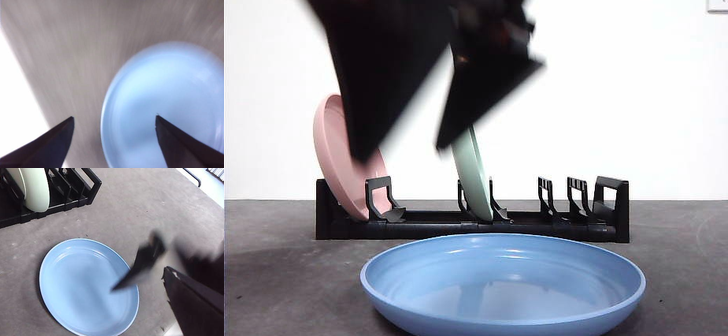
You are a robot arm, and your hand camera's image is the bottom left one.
[request] In the gripper's camera frame: up or down to point at the plate at column 89, row 286? Tell me briefly.
[reply] Down.
[request] Need to know: does aligning with the rack at column 8, row 206 require a leftward move of the jaws?
[reply] Yep
[request] How far past the fingertips, in the pointing direction, is the rack at column 8, row 206? Tell me briefly.
[reply] Looks like 37.6 centimetres.
[request] How far does the plate at column 89, row 286 lie from the point of view of this shot? Tell me briefly.
[reply] About 43.4 centimetres.
[request] The plate at column 89, row 286 right of the gripper?
[reply] Yep
